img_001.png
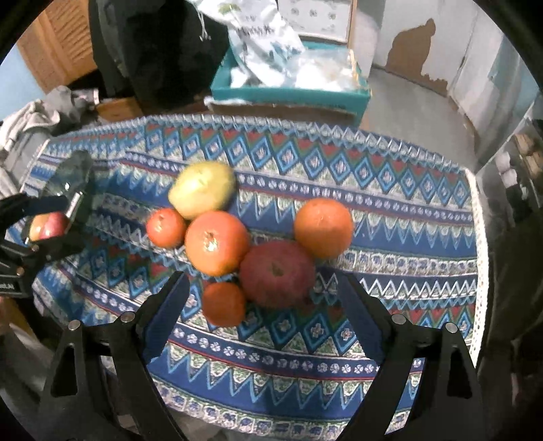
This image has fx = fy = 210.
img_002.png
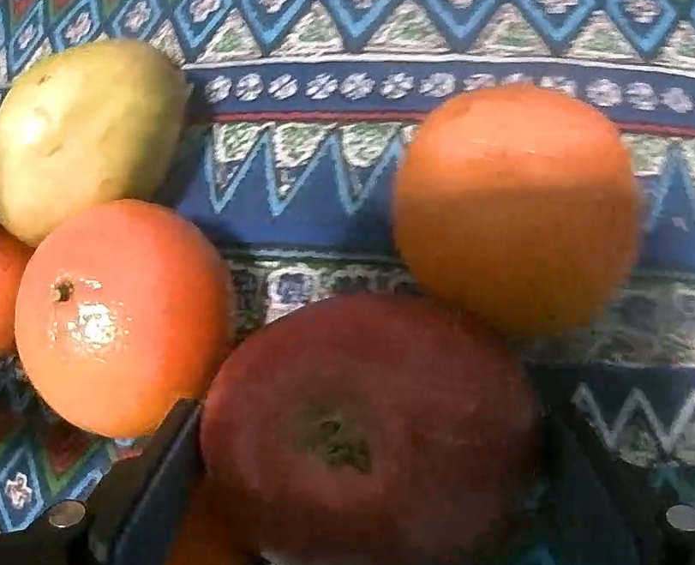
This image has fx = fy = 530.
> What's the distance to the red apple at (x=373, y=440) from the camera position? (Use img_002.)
about 8.6 cm
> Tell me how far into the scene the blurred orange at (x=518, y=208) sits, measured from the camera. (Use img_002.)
about 10.8 cm
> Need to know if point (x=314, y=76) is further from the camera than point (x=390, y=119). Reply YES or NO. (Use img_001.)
NO
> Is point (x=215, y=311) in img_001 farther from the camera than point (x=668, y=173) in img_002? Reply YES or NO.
YES
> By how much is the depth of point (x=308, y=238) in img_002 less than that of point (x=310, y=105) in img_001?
22.7 cm
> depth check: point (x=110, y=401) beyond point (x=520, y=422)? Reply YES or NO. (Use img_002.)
YES
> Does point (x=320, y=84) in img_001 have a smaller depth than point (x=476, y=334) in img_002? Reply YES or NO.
NO
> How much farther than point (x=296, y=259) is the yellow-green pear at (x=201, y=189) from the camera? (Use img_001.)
about 2.9 cm
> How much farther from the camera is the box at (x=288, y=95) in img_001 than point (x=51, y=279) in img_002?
25.7 cm
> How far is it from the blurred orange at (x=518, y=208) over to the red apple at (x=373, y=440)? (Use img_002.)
about 5.7 cm
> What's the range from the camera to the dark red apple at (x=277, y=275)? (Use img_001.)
about 17.5 cm
